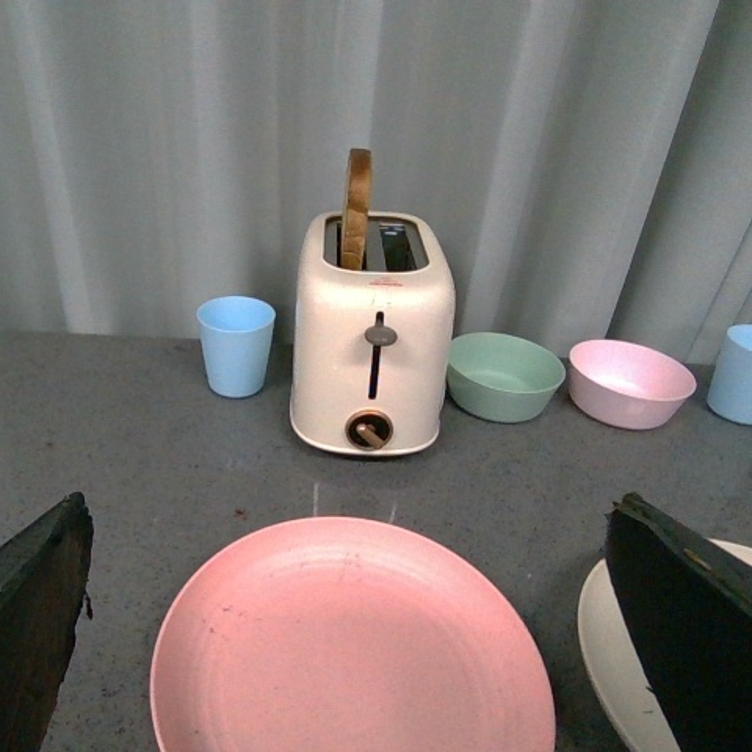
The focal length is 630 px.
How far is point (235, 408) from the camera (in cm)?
63.8
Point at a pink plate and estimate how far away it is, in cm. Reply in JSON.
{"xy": [328, 633], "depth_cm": 41.0}
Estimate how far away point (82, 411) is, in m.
0.623
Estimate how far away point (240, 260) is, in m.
0.707
